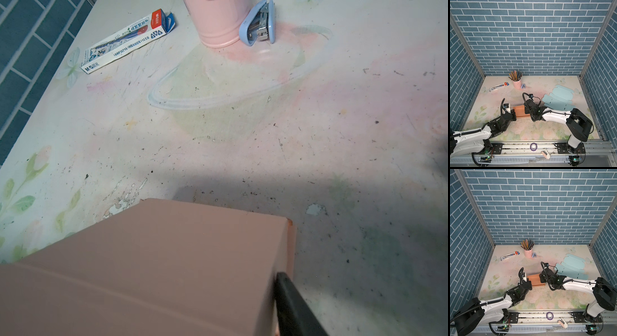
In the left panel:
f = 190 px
**Between pixel 314,57 and pixel 59,102, what's the distance (centimetres)? Tell me briefly.**
About 48.0 cm, straight-line.

**Between pixel 349,116 and pixel 403,276, what's the distance (centimetres)? Tell me briefly.**
About 14.6 cm, straight-line.

**Between pixel 381,199 and pixel 375,110, what's the distance (centimetres)? Tell me briefly.**
About 8.9 cm, straight-line.

**What is the distance between the camera and pixel 349,116 (centimetres)? Tell me briefly.**
The camera is 19.9 cm from pixel 349,116.

**What depth does the camera see pixel 59,102 at (centimetres)? Tell me briefly.**
About 41.1 cm.

**Tell me whether pixel 375,110 is closer to the camera than pixel 314,57.**
Yes

